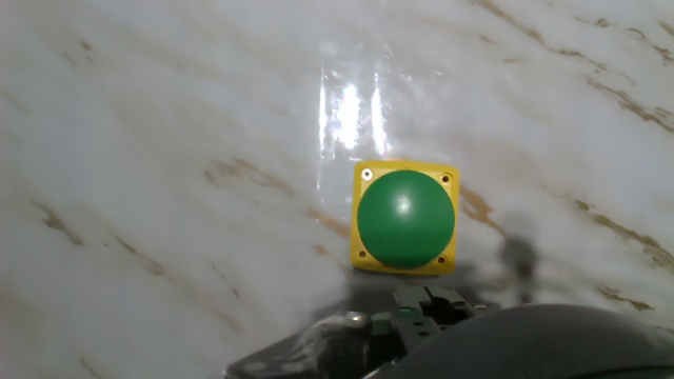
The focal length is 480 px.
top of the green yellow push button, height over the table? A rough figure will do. 0.08 m
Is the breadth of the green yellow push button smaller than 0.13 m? Yes
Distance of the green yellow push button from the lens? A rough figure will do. 0.30 m
